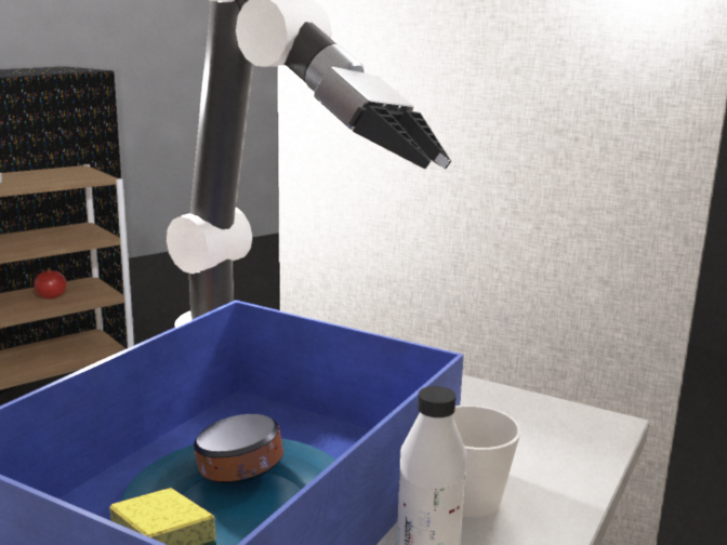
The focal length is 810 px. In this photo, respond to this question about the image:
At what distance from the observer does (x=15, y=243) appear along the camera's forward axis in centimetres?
215.6

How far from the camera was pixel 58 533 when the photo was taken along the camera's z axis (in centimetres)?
58.8

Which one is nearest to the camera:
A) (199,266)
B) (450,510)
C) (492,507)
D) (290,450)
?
(450,510)

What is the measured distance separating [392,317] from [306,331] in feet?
1.394

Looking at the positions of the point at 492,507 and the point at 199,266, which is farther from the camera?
the point at 199,266

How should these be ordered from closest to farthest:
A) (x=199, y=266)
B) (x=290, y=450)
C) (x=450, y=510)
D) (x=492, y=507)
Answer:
(x=450, y=510) < (x=492, y=507) < (x=290, y=450) < (x=199, y=266)

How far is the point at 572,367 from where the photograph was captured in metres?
1.209

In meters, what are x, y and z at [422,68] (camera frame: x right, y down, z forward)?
(0.088, -0.305, 1.205)

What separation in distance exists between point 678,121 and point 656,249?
0.175m

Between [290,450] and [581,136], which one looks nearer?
[290,450]

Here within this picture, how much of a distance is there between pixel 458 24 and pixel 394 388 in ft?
1.848

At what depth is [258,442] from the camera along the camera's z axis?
780 mm

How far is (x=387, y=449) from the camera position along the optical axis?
0.716 meters

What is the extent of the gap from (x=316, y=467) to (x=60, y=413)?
9.92 inches

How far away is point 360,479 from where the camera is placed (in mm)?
678

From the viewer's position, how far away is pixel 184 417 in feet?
3.059

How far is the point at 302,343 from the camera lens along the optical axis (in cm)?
94.4

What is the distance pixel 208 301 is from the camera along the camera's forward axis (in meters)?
1.114

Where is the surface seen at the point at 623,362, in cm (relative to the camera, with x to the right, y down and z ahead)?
(38.0, 13.2, 116.7)

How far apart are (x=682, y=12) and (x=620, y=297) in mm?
392

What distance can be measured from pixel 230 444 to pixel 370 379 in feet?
0.625

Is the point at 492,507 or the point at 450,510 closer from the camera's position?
the point at 450,510

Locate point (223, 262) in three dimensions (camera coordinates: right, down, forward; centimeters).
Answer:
(-19.1, -1.4, 110.7)
